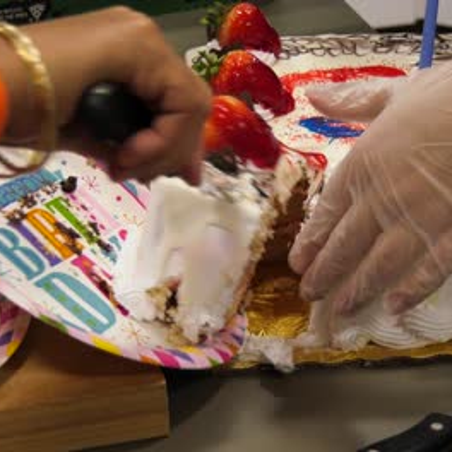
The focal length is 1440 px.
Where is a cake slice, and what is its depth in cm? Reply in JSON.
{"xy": [214, 226], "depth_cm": 85.1}
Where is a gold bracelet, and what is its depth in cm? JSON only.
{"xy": [40, 100], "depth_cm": 67.4}
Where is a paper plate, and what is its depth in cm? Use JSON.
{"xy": [62, 252], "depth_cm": 84.4}
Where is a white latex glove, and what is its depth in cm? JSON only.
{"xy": [420, 177], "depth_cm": 80.1}
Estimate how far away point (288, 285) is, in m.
0.909
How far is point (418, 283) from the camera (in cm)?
81.2
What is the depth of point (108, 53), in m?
0.692
